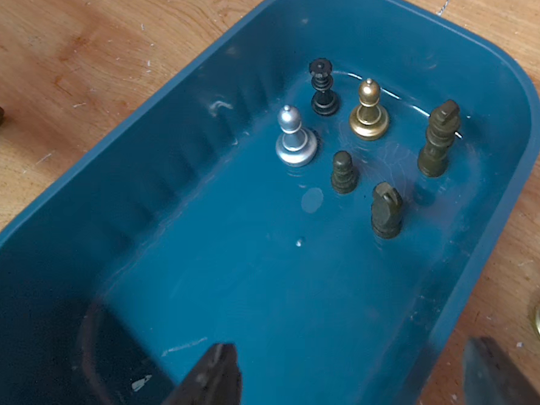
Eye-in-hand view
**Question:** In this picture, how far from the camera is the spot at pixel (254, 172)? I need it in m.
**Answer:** 0.259 m

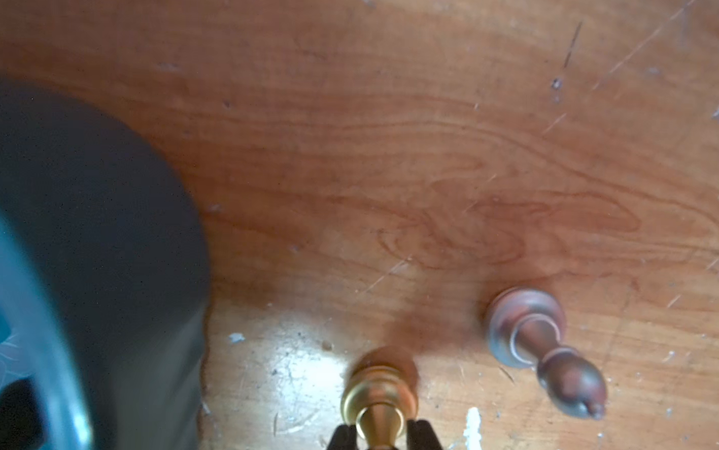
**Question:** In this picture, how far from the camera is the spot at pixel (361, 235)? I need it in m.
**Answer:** 0.106 m

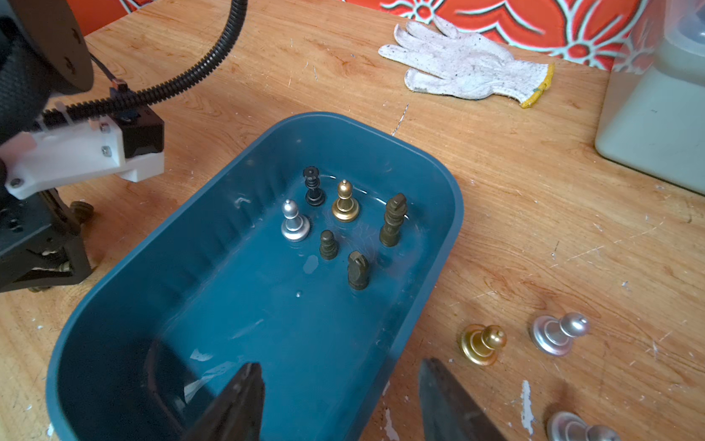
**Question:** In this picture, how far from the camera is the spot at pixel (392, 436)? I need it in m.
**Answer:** 0.183 m

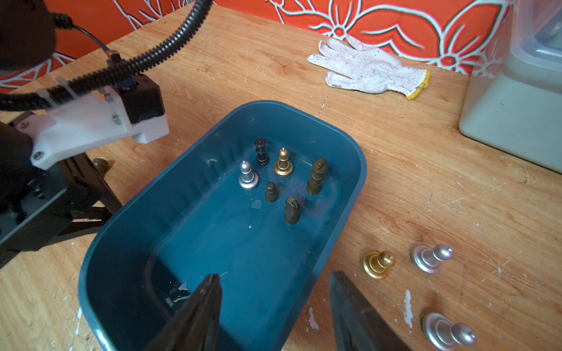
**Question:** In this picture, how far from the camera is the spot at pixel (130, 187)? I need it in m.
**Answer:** 0.265 m

